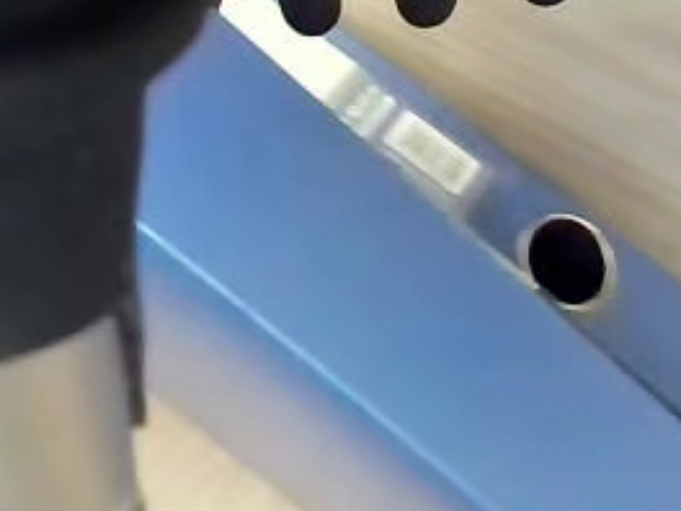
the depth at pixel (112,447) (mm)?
68 mm
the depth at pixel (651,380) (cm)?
19.9 cm
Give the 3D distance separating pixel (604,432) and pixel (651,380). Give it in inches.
1.9 in
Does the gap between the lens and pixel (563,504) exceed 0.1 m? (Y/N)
Y
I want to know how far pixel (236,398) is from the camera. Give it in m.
0.234 m
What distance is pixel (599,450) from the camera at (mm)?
157 mm
